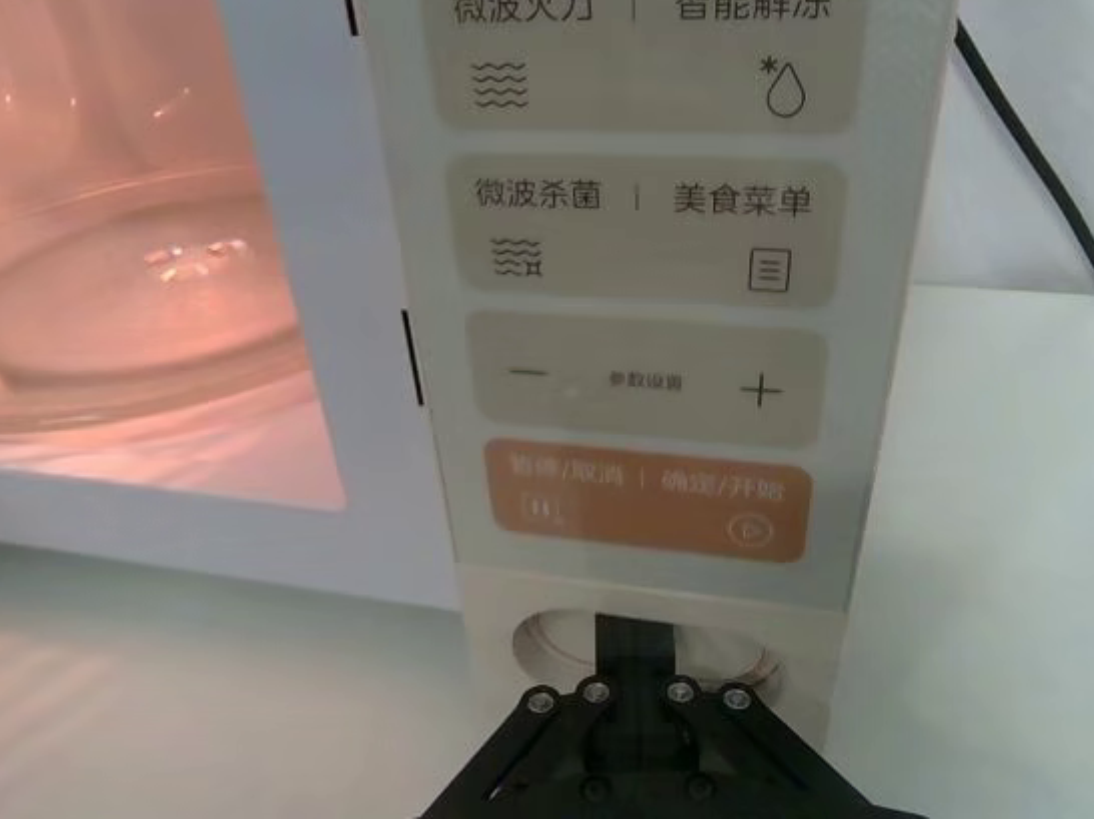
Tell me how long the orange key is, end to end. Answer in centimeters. about 5.9 centimetres
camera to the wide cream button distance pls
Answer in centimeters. about 16.0 centimetres
